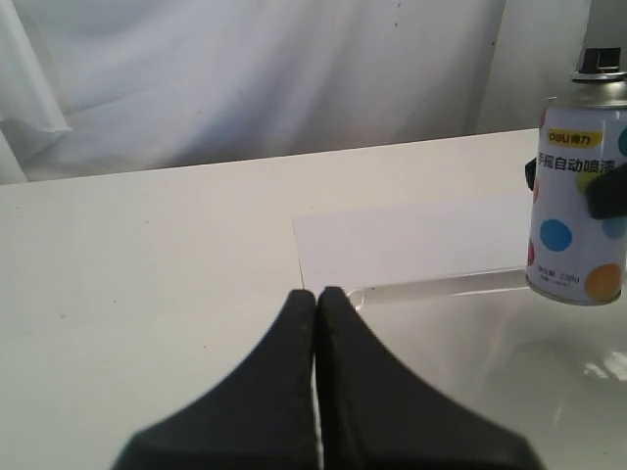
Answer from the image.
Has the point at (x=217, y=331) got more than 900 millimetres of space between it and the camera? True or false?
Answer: false
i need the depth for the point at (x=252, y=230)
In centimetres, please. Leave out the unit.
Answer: 53.6
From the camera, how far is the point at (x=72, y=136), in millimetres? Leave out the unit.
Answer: 844
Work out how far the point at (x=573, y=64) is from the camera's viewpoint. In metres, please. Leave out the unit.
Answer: 0.838
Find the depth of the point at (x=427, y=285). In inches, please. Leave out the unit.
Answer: 16.7
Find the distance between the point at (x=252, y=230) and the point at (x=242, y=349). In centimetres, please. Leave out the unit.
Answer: 17.7
